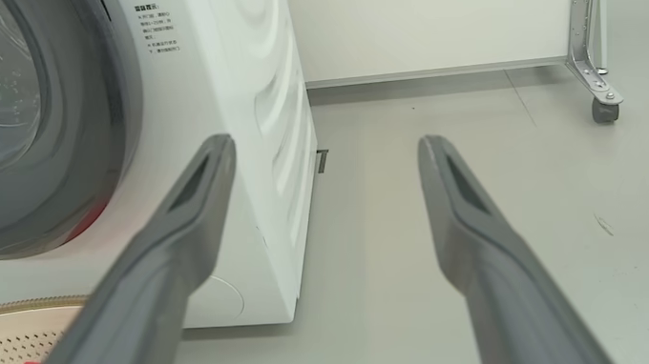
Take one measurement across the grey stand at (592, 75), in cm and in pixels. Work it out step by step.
Real size ≈ 22.0 cm
Edge pixels: (571, 1), (606, 122)
Size in pixels = √((606 - 571)² + (122 - 1)²) = 126 px
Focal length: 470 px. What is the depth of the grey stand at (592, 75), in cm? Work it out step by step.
Depth = focal length × real size / size in pixels = 470 × 22.0 / 126 = 82.1 cm
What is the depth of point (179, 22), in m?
0.381
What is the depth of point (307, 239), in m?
0.718
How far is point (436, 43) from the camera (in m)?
0.906
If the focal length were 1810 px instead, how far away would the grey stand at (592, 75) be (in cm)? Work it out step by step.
Depth = focal length × real size / size in pixels = 1810 × 22.0 / 126 = 316.0 cm
